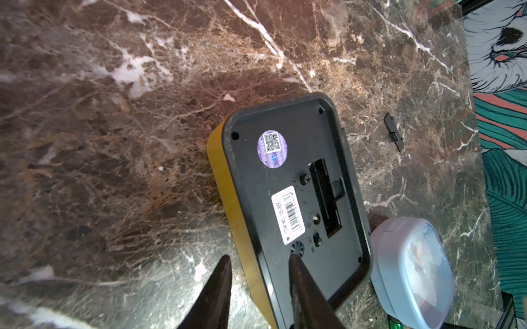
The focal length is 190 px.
Estimate how much forward motion is left before the fingertips come level with the white barcode label at pixel (284, 200).
approximately 0.04m
Give me the range from the camera to the round purple sticker.
approximately 0.12m
Before approaching the round purple sticker, how far must I move horizontally and vertically to be lined up?
right: 0.01m, then up: 0.04m
Tell me which way, left or right, the TCP should go for the white barcode label at pixel (284, 200).
right
